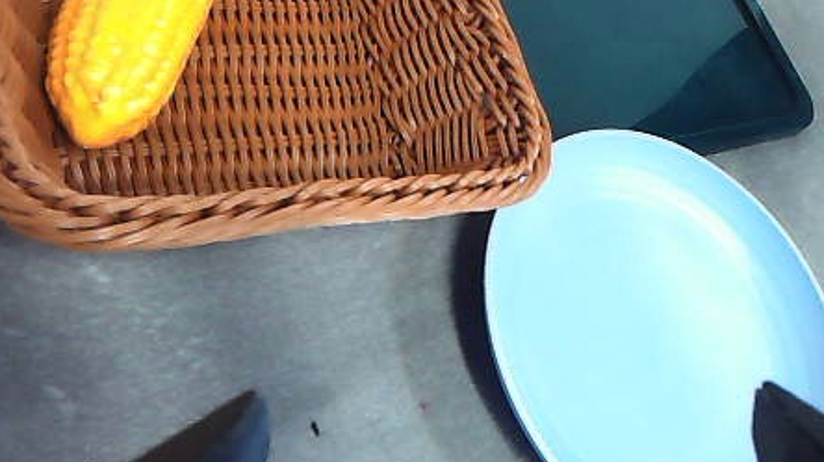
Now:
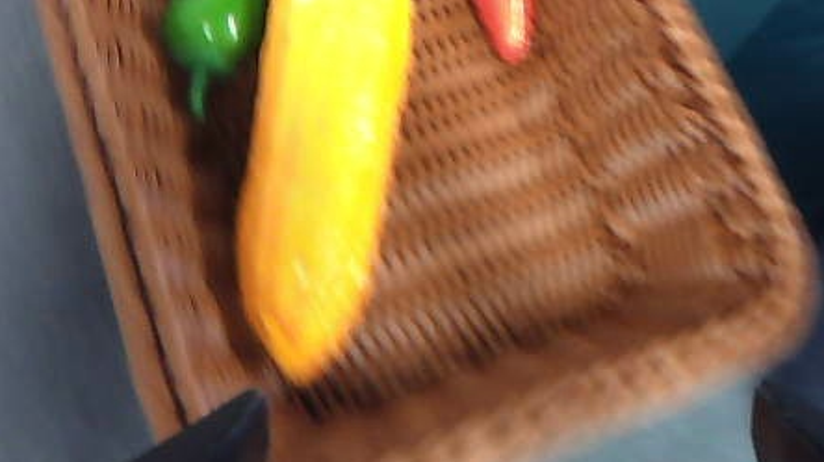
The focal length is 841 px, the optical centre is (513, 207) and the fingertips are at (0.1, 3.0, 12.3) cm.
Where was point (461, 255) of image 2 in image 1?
[261, 117]
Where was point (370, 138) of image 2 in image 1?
out of view
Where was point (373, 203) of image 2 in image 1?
[192, 21]
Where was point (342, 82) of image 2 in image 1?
out of view
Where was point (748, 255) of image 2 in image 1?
[507, 139]
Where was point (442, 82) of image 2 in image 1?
out of view
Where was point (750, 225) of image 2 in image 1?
[511, 115]
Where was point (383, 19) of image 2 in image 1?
out of view
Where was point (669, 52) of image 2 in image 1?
out of view
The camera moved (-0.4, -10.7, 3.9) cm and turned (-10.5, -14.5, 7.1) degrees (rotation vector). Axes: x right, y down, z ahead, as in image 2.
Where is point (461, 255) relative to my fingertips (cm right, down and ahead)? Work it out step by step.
Same point in image 1: (261, 117)
Lens distortion: small
Corrected for the turn = (261, 117) rotated by (10.5, 14.5, -7.1) degrees = (458, -18)
Disparity in y = -18 − 255 = -273 px
Pixels from centre = -18 − 207 = -225 px
Depth = (focal length × move down − pixels from centre × move ahead) / disparity = (841 × (-10.7) − (-225) × 3.9) / (-273) = (-8998.7 − (-877.5)) / (-273) = -8121.2 / (-273) = 29.7 cm
Right of the camera = (x − centre x) × depth / focal length = (461 − 513) × 29.7 / 841 = -1.8 cm
Down from the camera = (y − centre y) × depth / focal length = (255 − 207) × 29.7 / 841 = 1.7 cm
From the fingertips = (right, down, depth) − fingertips = (-1.8, 1.7, 29.7) − (0.1, 3.0, 12.3) = (-1.9, -1.3, 17.4) cm
Would closing now pinch that exact spot? no
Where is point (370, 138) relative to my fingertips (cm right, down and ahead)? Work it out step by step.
Same point in image 1: out of view, so can't triangulate
Estimated depth ≈ 26.2 cm
Right of the camera = (x − centre x) × depth / focal length = (370 − 513) × 26.2 / 841 = -4.5 cm
Down from the camera = (y − centre y) × depth / focal length = (138 − 207) × 26.2 / 841 = -2.1 cm
From the fingertips = (right, down, depth) − fingertips = (-4.5, -2.1, 26.2) − (0.1, 3.0, 12.3) = (-4.6, -5.1, 13.9) cm
Would closing now pinch that exact spot? no
